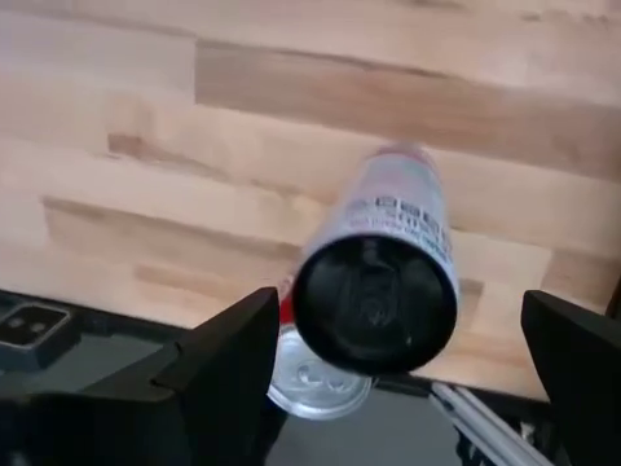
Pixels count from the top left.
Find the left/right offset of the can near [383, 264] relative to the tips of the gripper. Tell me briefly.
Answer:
Something like 0.007 m to the left.
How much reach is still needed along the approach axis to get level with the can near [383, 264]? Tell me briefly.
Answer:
0.026 m forward.
